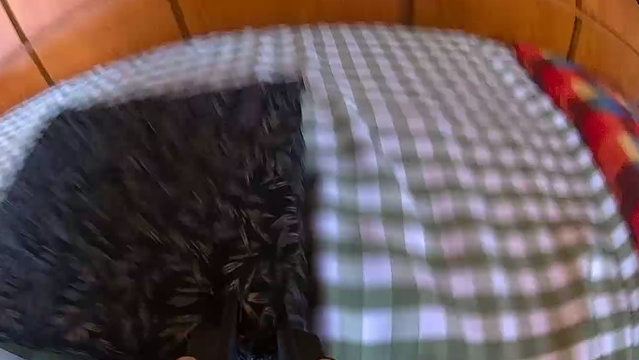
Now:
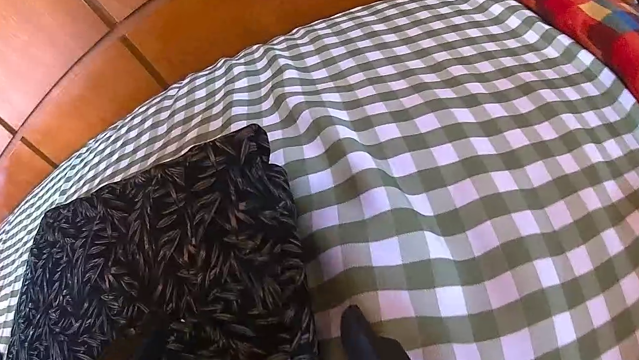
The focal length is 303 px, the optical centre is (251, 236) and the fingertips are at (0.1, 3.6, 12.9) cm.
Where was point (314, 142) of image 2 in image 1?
[325, 111]
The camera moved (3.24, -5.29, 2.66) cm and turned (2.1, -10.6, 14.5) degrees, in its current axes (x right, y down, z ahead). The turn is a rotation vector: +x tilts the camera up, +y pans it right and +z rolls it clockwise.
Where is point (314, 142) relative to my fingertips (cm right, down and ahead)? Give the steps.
Match in image 1: (325, 111)
Lens distortion: too large to triangulate
Estimated depth ~ 19.1 cm
Right of the camera ~ 4.1 cm
Down from the camera ~ -6.2 cm
From the fingertips = (right, down, depth) - fingertips = (4.1, -6.2, 19.1) - (0.1, 3.6, 12.9) = (4.0, -9.8, 6.2) cm
Between the fingers? no
